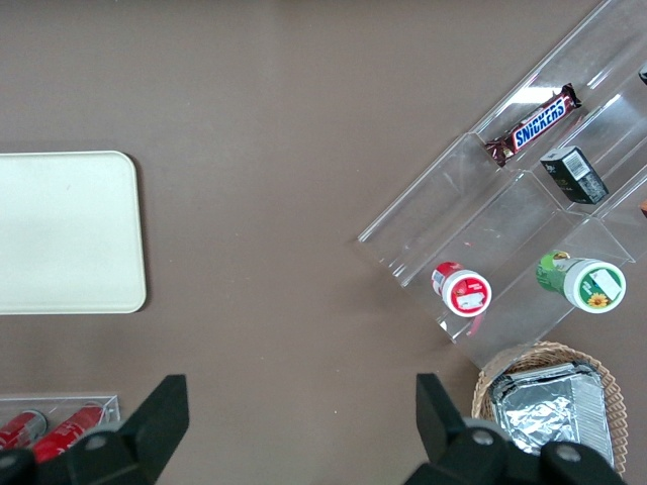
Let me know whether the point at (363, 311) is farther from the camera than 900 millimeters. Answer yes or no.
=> No.
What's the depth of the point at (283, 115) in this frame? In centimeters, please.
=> It's roughly 59 centimeters from the lens.
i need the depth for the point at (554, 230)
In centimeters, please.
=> Maybe 60 centimeters.
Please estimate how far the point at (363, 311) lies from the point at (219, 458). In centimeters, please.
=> Roughly 35 centimeters.
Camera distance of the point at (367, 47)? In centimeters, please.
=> It's 58 centimeters away.
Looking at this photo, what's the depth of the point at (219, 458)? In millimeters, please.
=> Around 676 millimeters.
